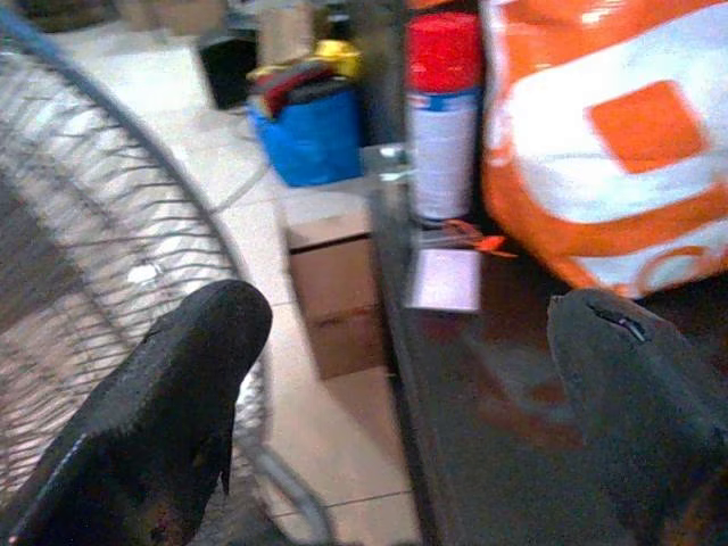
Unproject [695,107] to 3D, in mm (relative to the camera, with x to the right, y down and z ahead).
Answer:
(217, -110, 303)

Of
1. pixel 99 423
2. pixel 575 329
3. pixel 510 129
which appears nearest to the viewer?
pixel 99 423

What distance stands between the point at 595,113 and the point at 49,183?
13.21 inches

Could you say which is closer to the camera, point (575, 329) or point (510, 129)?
point (575, 329)

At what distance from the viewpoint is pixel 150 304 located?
0.903 feet

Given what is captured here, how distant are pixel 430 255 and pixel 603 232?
171 millimetres

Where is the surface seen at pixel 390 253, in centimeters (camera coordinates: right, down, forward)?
(2.7, -2.4, 54.4)

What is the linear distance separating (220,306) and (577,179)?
33.2 cm

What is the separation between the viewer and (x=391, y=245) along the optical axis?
1.810 feet

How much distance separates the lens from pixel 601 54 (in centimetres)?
30.1

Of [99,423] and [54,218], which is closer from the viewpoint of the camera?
[99,423]

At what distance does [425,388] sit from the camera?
0.39 meters

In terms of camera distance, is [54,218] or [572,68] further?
[572,68]

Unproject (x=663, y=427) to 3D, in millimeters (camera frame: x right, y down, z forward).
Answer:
(41, 21, 64)

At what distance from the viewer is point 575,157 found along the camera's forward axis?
343mm

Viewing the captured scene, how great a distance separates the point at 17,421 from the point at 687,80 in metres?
0.45

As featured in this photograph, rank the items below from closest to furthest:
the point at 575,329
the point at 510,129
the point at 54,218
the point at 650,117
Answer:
the point at 575,329 < the point at 54,218 < the point at 650,117 < the point at 510,129

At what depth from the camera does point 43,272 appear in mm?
241

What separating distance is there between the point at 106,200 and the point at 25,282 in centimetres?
6.0

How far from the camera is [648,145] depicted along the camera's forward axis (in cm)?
31.9

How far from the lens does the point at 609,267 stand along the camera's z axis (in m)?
0.39

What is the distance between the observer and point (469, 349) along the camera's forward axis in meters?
0.40

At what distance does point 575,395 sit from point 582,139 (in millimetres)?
300
